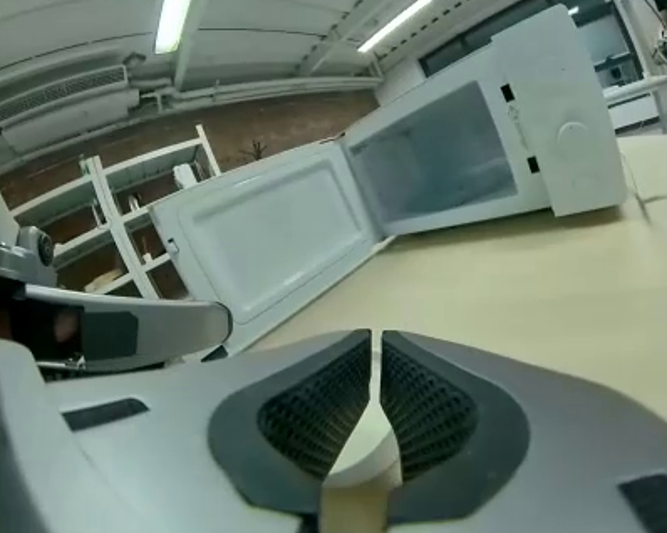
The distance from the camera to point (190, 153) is 2.3 metres.
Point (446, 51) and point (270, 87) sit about 3.1 metres from each other.
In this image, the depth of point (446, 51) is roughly 3.0 metres.
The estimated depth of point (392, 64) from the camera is 3.7 metres.
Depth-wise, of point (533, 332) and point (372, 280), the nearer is point (533, 332).
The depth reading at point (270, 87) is 2.7 metres.
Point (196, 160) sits 2.6 metres from the camera.
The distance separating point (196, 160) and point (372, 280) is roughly 2.9 metres.
